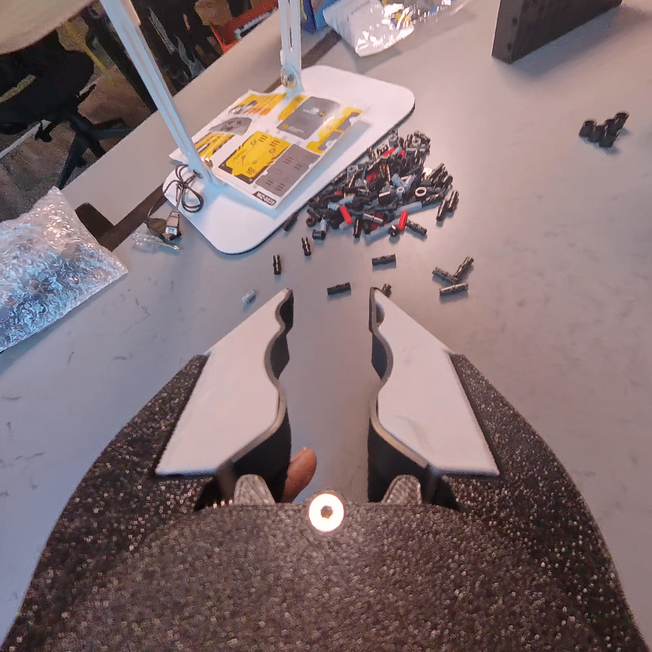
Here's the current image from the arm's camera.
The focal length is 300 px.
Operator: Give me the range from the camera to pixel x=367, y=389. [inches] Use a full sentence.
Robot: Looking through the camera, pixel x=367, y=389 is about 6.6 in away.
Operator: Which is nearer to us in this shot, pixel x=384, y=128 or pixel x=471, y=528? Use a full sentence.
Robot: Of pixel x=471, y=528 and pixel x=384, y=128, the one nearer the lens is pixel x=471, y=528.
Operator: depth of pixel x=271, y=189
[inches] Use a full sentence.
Robot: Pixel x=271, y=189 is at a depth of 9.9 in.
Operator: Could you estimate how far pixel x=333, y=454 is from the camera? [inches] Use a full sentence.
Robot: The depth at pixel x=333, y=454 is 6.2 in.
Operator: how far is pixel x=131, y=215 from pixel x=390, y=171 in real life
[inches] Use a full sentence.
Robot: The straight-line distance between pixel x=390, y=171 and pixel x=131, y=215 is 10.5 in.
Operator: How much extra depth does pixel x=131, y=215 have over pixel x=390, y=171? [inches] Use a full sentence.
Robot: Pixel x=131, y=215 sits deeper in the scene than pixel x=390, y=171, by 3.6 in.
Operator: how far apart pixel x=271, y=189 and pixel x=333, y=454
[inches] Use a full sentence.
Robot: The distance from pixel x=271, y=189 to pixel x=333, y=454 is 8.4 in.
Operator: What distance is there between pixel x=384, y=128 and pixel x=367, y=389? [inches] Use a full sentence.
Robot: Measured in 3D, the distance from pixel x=384, y=128 to pixel x=367, y=389 is 8.9 in.
